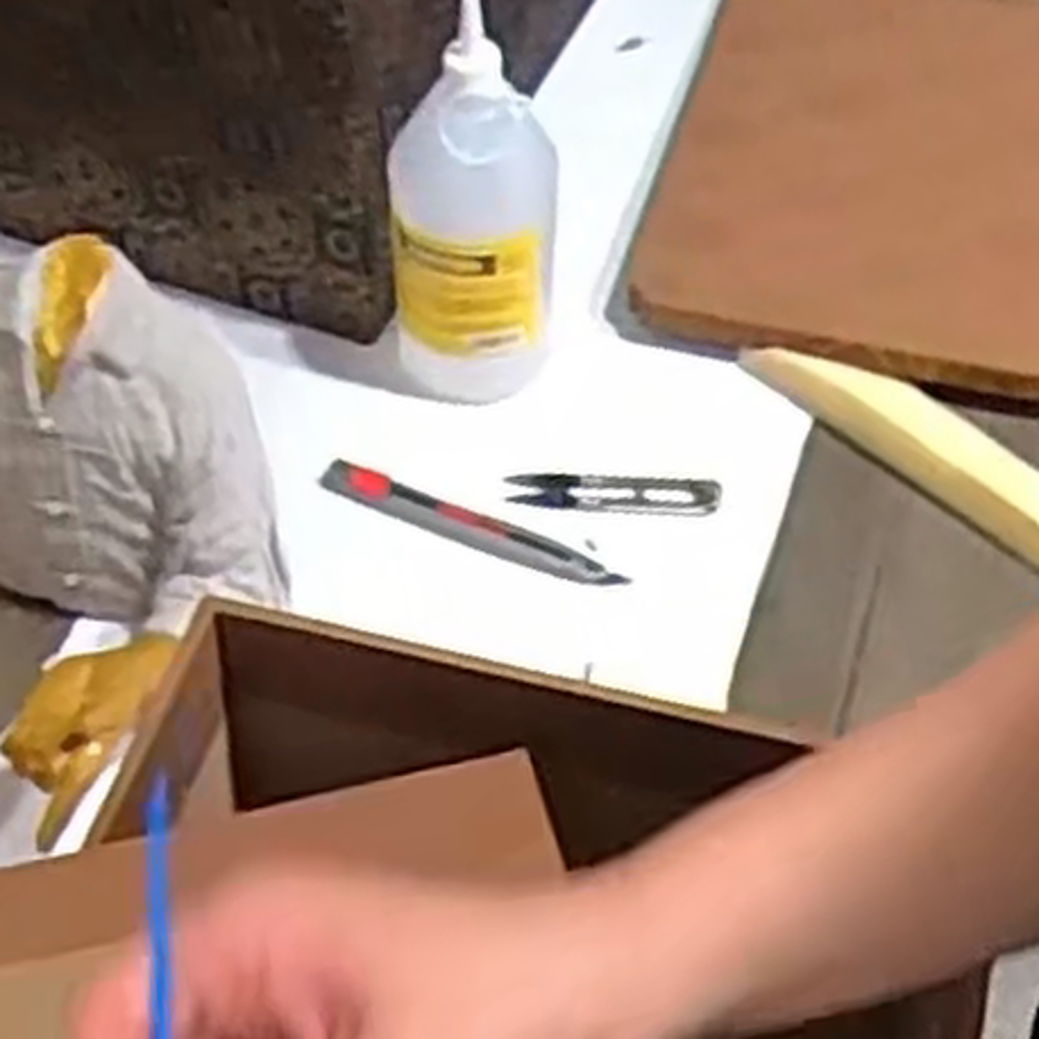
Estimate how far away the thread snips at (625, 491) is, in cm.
83.2
